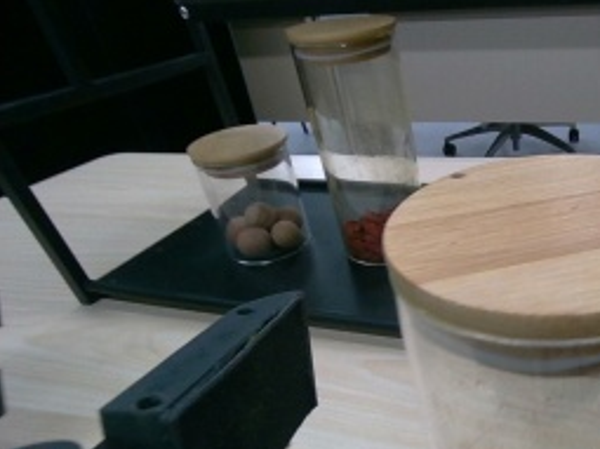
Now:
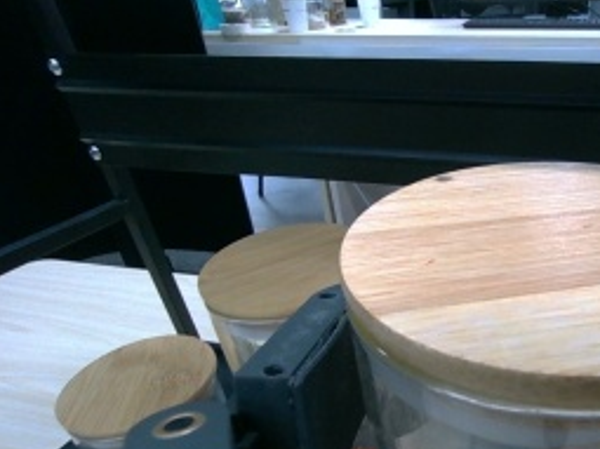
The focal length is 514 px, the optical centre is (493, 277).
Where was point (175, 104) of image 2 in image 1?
out of view
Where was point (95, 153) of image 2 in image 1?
[183, 13]
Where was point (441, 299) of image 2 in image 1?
moved
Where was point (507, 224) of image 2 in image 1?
moved
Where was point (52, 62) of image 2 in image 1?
out of view
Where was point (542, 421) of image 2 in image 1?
on the gripper
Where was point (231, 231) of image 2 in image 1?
hidden
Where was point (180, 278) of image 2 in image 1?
hidden
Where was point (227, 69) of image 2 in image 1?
out of view
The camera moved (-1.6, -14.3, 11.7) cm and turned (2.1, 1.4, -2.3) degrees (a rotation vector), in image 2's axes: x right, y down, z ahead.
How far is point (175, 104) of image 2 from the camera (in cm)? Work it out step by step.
Match in image 1: out of view, so can't triangulate
Depth: about 28.5 cm
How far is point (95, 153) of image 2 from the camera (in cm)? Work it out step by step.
Match in image 1: (183, 13)
Lens distortion: small
With the camera's turn undone = (183, 13) rotated by (-2.1, -1.4, 2.3) degrees = (182, 20)
Parallax in y = 20 - 153 = -133 px
Pixels from centre = 20 - 277 = -257 px
Depth = (focal length * move down - pixels from centre * move ahead) / parallax = (514 * (-14.3) - (-257) * 11.7) / (-133) = (-7350.2 - (-3006.9)) / (-133) = -4343.3 / (-133) = 32.7 cm
